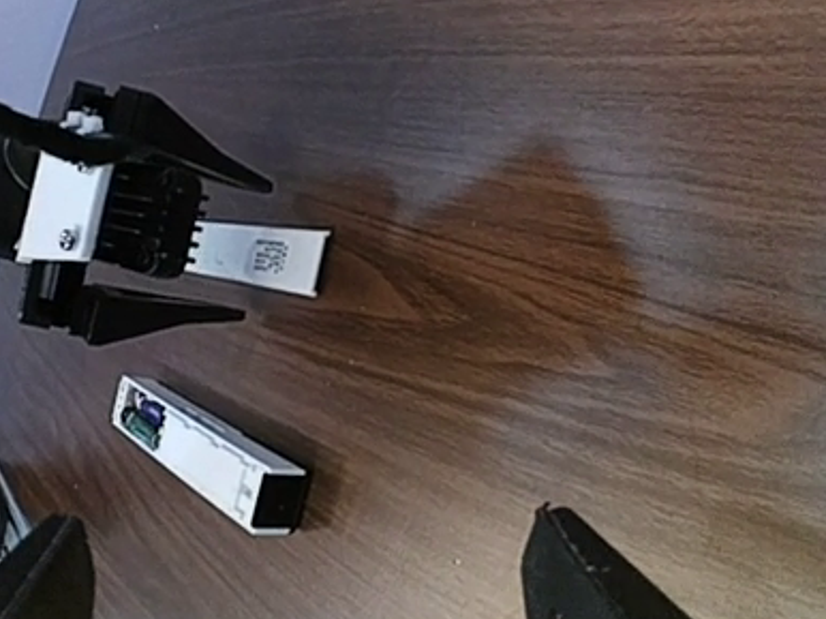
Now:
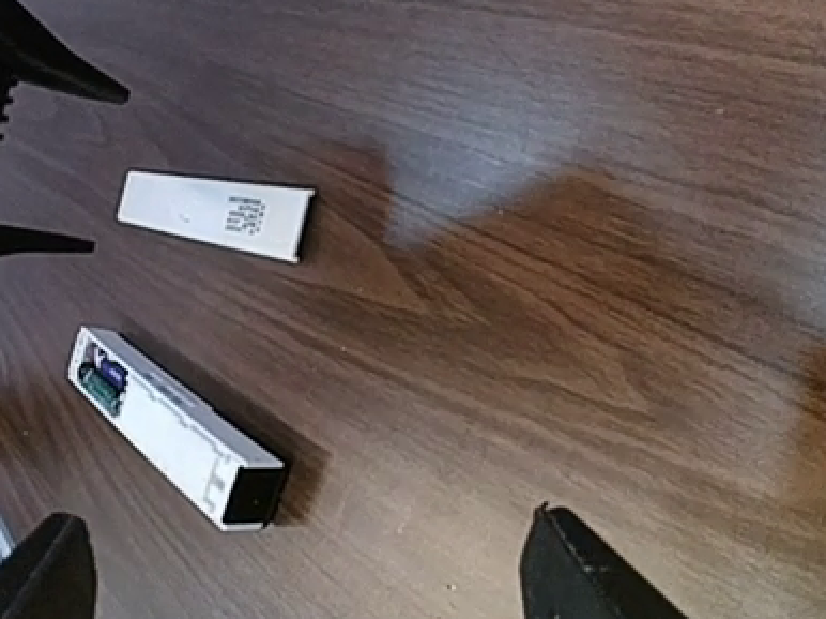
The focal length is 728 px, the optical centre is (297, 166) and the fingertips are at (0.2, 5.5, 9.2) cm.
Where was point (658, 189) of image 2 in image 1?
[601, 182]
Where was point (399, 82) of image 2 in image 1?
[385, 126]
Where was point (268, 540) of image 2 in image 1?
[296, 546]
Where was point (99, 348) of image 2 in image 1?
[139, 391]
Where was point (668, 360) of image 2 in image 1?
[623, 328]
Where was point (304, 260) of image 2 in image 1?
[321, 292]
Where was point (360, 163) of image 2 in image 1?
[356, 199]
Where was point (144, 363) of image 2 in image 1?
[179, 400]
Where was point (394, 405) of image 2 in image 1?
[397, 405]
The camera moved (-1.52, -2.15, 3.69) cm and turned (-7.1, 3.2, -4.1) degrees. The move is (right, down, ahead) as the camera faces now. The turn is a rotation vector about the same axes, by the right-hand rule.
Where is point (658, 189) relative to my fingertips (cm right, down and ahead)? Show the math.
Match in image 1: (601, 182)
Lens distortion: too large to triangulate
Depth ≈ 18.3 cm
Right of the camera ≈ 9.9 cm
Down from the camera ≈ 0.6 cm
Offset = (right, down, depth) - fingertips = (9.9, 0.6, 18.3) - (0.2, 5.5, 9.2) = (9.7, -4.9, 9.1) cm
If I closed now, would that point be between the fingertips? no
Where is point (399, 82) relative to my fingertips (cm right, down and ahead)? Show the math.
Match in image 1: (385, 126)
Lens distortion: small
Corrected for the turn = (385, 126) rotated by (7.1, -3.2, 4.1) degrees = (351, 40)
Disparity in x = 351 - 399 = -48 px
Pixels from centre = 351 - 297 = 54 px
Depth = (focal length · move right - pixels from centre · move ahead) / disparity = (728 · (-1.52) - 54 · 3.69) / (-48) = (-1106.56 - 199.26) / (-48) = -1305.82 / (-48) = 27.2 cm
Right of the camera = (x - centre x) · depth / focal length = (399 - 297) · 27.2 / 728 = 3.8 cm
Down from the camera = (y - centre y) · depth / focal length = (82 - 166) · 27.2 / 728 = -3.1 cm
Offset = (right, down, depth) - fingertips = (3.8, -3.1, 27.2) - (0.2, 5.5, 9.2) = (3.6, -8.6, 18.0) cm
If I closed now, would that point be between the fingertips? no
